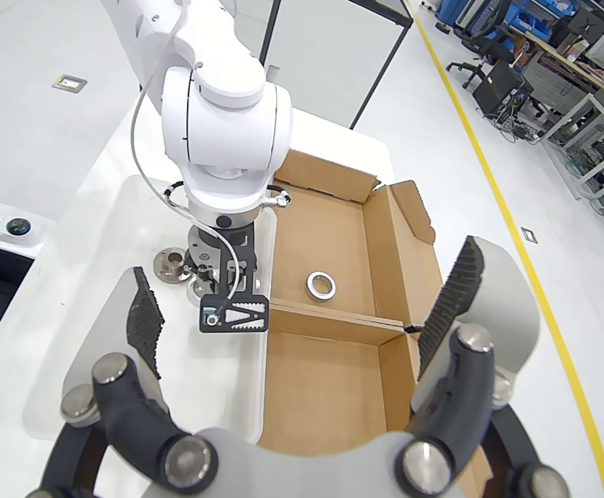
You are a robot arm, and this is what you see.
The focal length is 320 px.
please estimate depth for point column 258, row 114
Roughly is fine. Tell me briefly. About 25 cm from the camera.
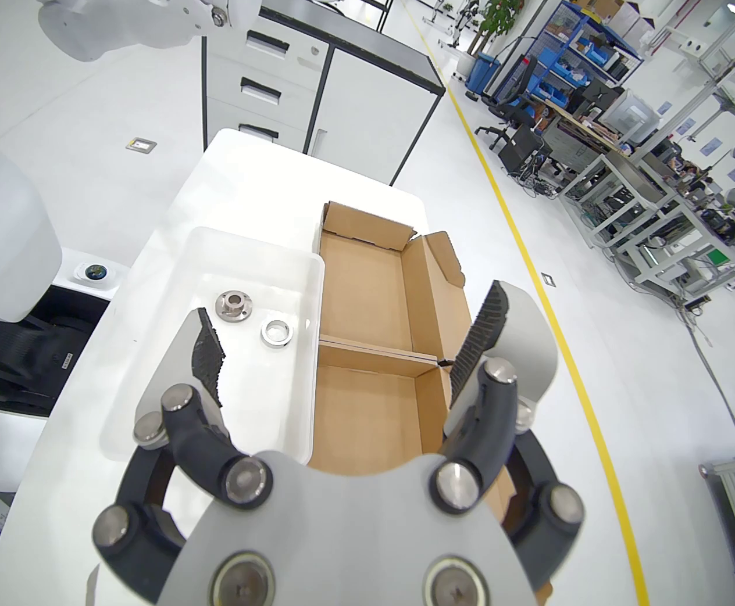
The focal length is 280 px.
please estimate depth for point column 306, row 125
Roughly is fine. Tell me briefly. About 97 cm from the camera.
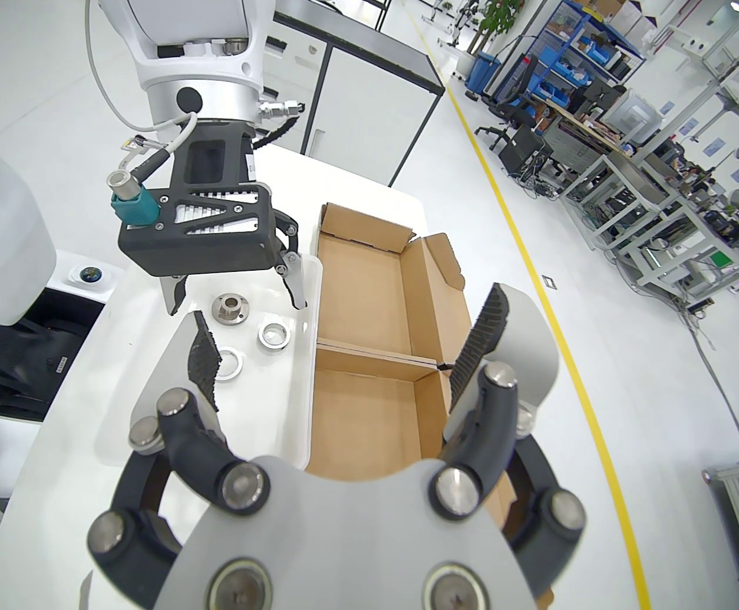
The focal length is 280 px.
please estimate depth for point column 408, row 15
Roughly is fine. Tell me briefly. About 540 cm from the camera.
